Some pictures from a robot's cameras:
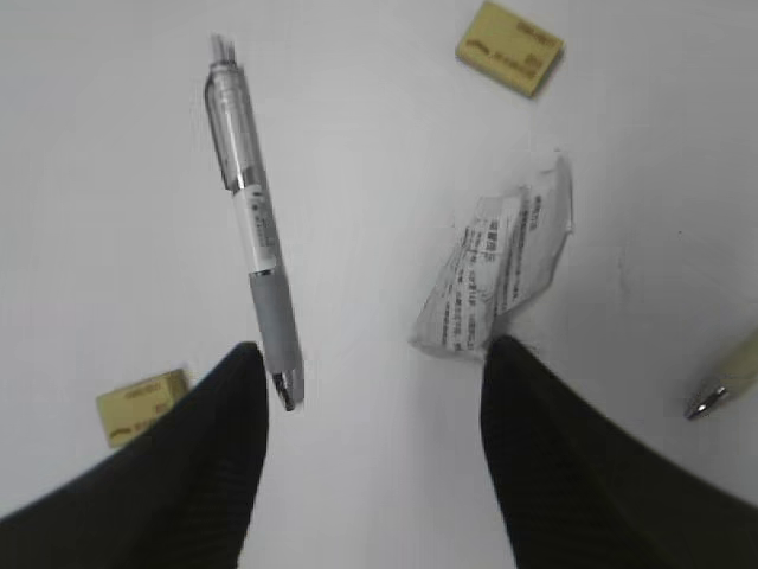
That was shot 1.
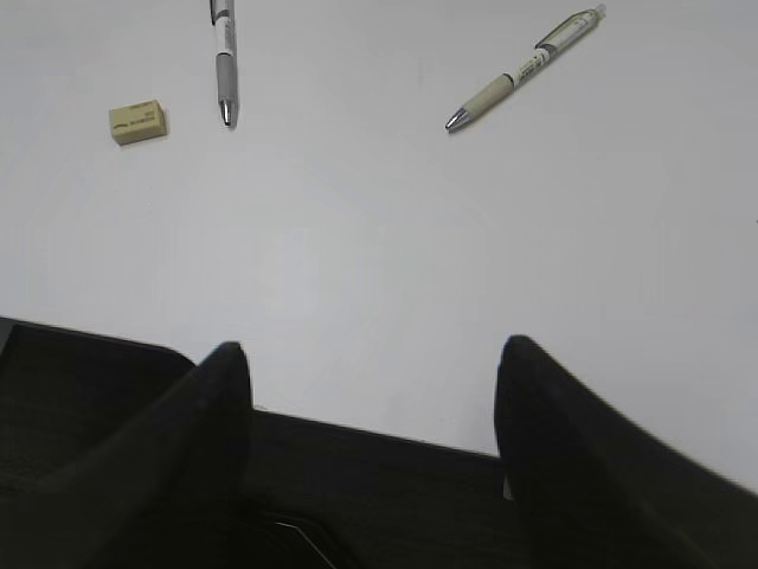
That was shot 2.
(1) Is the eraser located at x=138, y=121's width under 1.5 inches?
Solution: Yes
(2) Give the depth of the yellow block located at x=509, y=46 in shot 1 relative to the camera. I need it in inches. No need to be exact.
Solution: The z-distance from the camera to the yellow block located at x=509, y=46 in shot 1 is 8 inches.
